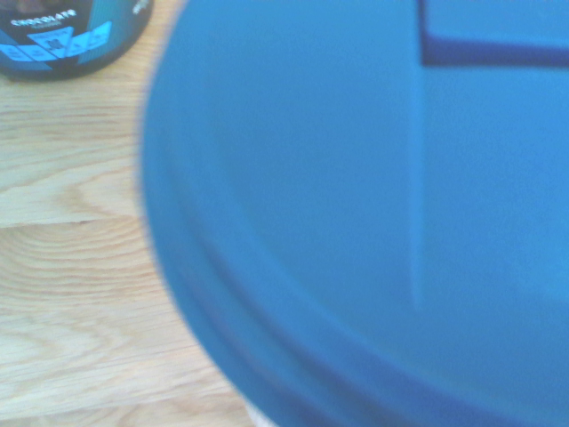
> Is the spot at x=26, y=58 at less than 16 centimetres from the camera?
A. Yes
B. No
B
